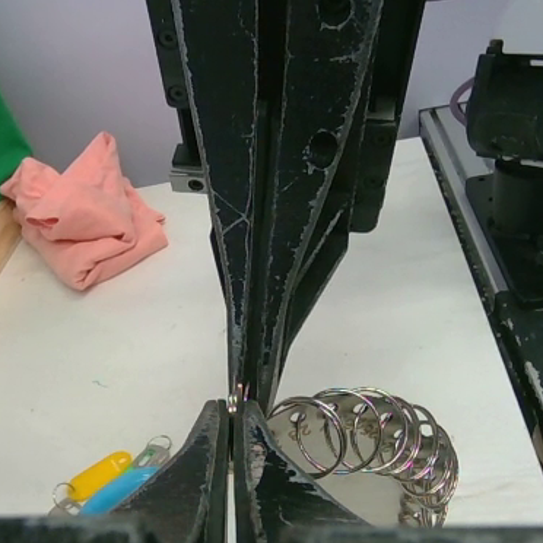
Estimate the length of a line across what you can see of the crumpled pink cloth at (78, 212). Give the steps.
Actual size: about 14.0 cm
Edges: (28, 243), (128, 183)
Size in the image = sqrt((128 - 28)^2 + (243 - 183)^2) = 117 px
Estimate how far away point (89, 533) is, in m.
0.033
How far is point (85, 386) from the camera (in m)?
0.468
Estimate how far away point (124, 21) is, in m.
0.657
